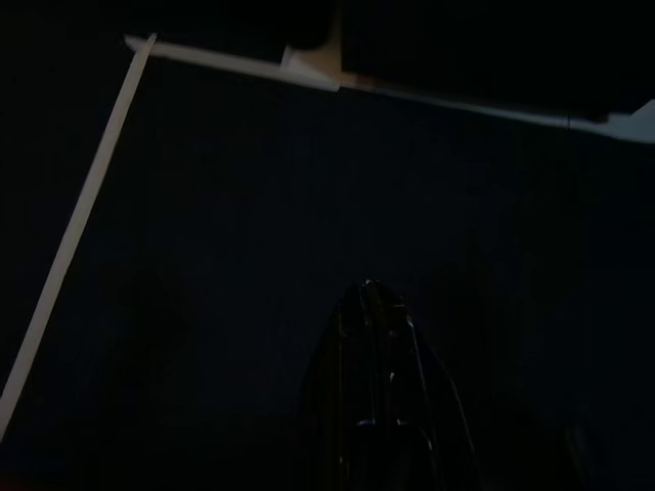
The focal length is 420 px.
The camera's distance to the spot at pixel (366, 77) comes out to 82 cm.
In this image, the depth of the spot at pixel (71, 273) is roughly 67 cm.
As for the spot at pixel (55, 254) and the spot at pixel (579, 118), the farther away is the spot at pixel (579, 118).
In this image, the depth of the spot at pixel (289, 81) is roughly 80 cm.
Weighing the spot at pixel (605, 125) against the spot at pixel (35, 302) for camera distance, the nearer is the spot at pixel (35, 302).
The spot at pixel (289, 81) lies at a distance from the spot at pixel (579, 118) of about 57 cm.
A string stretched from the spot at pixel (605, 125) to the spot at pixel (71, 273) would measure 100 cm.
